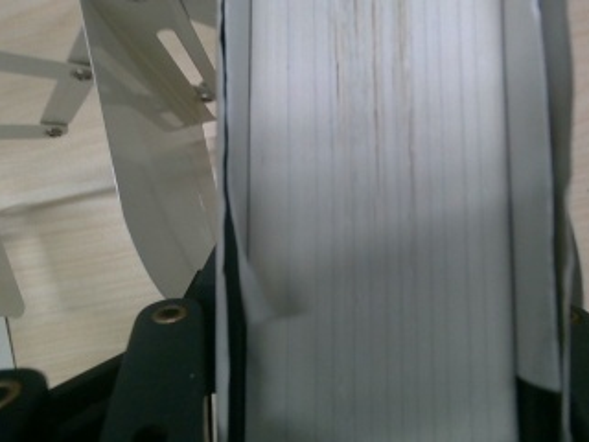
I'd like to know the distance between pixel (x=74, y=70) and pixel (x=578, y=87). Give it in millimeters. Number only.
303

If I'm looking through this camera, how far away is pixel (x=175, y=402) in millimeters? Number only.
55

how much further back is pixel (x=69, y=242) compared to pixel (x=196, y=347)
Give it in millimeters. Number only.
192

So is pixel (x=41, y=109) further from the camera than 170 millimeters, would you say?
Yes.

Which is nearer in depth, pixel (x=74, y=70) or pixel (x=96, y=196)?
pixel (x=74, y=70)

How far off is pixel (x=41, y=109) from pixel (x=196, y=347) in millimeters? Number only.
267

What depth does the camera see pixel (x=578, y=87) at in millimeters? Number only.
268

